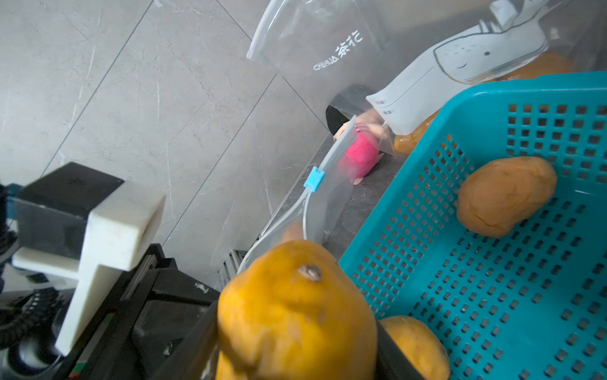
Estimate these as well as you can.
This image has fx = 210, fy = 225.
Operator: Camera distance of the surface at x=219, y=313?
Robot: 7.4 cm from the camera.
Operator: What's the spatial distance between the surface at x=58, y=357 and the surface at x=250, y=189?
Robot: About 48.4 cm apart.
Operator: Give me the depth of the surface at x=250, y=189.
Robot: The depth is 59.3 cm.
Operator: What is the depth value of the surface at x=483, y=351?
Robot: I'd say 20.5 cm.
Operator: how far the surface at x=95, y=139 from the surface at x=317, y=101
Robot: Close to 51.3 cm.
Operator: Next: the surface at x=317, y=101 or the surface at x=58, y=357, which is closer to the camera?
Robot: the surface at x=58, y=357
